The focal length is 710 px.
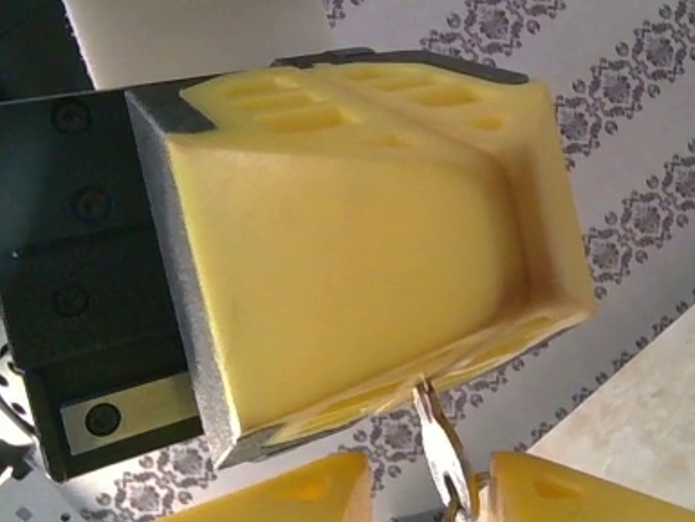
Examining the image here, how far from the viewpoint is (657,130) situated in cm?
72.0

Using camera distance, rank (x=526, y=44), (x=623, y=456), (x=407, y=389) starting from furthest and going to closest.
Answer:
(x=526, y=44) → (x=623, y=456) → (x=407, y=389)

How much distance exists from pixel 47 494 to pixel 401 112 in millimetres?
441

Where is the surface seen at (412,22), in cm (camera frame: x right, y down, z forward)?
(6.5, -23.7, 69.2)

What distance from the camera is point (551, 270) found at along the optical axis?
0.216 feet

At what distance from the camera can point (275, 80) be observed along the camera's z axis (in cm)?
10.6

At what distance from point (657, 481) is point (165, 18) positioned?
537mm

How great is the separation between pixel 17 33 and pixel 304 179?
0.520 ft

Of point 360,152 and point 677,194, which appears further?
point 677,194

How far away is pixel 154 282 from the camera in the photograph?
0.433ft

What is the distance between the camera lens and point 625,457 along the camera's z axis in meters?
0.589

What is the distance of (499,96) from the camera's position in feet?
0.284

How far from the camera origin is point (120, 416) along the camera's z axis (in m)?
0.137

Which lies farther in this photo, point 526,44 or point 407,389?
point 526,44

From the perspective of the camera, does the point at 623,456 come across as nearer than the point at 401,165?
No

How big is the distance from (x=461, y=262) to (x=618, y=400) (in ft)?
2.142

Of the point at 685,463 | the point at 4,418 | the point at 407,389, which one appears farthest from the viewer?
the point at 685,463

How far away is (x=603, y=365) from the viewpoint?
30.31 inches

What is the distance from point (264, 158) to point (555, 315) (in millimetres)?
34

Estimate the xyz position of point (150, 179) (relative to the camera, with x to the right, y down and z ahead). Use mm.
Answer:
(-29, -12, 107)

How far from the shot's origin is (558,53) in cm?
70.2

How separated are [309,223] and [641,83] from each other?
73.4 cm

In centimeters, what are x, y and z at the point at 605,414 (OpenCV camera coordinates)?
(24.3, 14.4, 65.4)
